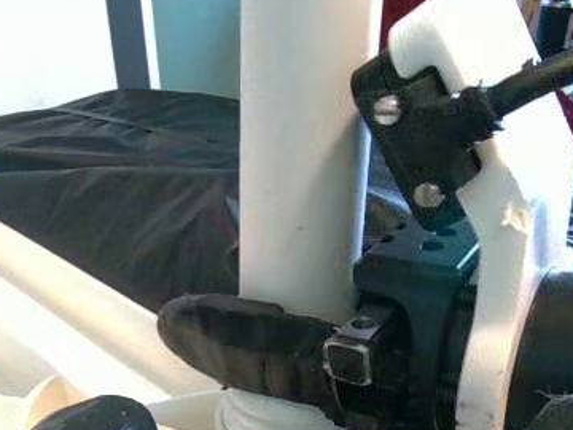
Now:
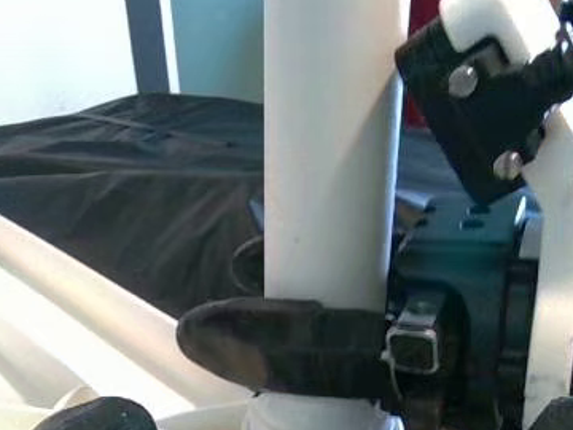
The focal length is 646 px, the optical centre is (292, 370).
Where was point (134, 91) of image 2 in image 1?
[114, 86]
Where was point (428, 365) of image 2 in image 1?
moved
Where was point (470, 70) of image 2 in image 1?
moved
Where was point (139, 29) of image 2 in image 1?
[118, 25]
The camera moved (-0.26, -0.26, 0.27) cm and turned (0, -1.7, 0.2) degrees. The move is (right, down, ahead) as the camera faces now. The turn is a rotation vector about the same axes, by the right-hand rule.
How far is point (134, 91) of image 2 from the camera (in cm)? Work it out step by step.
Match in image 1: (114, 86)
Lens distortion: small
With the camera's turn undone = (114, 86) rotated by (0, 1.7, -0.2) degrees = (133, 89)
Shift in y = 89 - 91 = -2 px, too small to triangulate
Depth by eye: about 86.5 cm
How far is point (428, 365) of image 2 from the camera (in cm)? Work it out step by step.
Match in image 1: it moved, so can't triangulate
Depth by eye: about 15.9 cm
